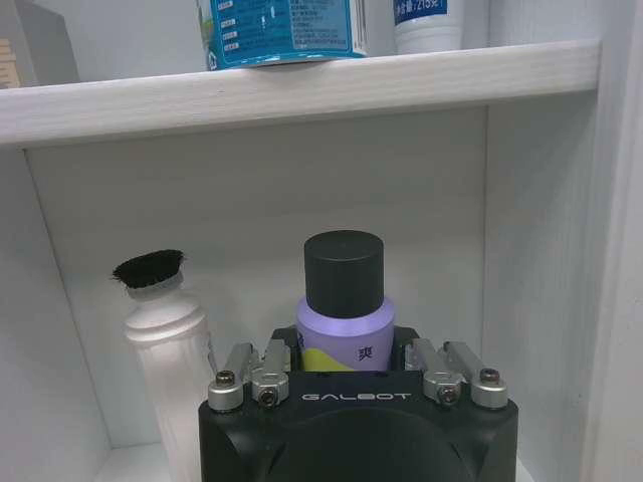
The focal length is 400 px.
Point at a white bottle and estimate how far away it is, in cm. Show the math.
Position in the image: (427, 24)
Opposite edges: (396, 27), (461, 27)
Size in the image = 461 - 396 = 65 px
Physical size ~ 3.1 cm
Depth = focal length * physical size / size in the image = 400 * 3.1 / 65 = 19.1 cm
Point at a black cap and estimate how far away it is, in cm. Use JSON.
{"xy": [146, 270], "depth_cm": 18.7}
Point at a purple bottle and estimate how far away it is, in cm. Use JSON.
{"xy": [345, 313], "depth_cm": 16.0}
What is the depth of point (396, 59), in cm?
13.4
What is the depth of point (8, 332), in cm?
19.1
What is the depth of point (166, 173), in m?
0.23
